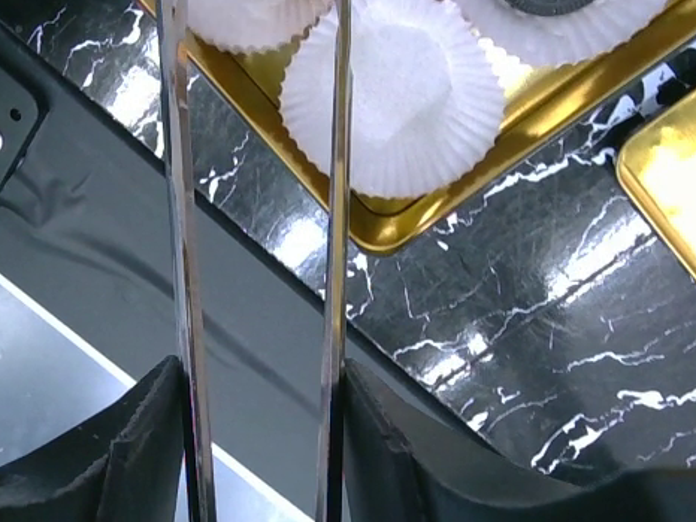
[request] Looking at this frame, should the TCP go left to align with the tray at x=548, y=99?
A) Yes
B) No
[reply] B
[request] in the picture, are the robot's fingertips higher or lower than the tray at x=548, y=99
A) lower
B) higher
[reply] A
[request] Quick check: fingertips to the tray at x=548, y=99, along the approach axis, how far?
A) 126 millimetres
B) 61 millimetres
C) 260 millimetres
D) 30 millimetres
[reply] A
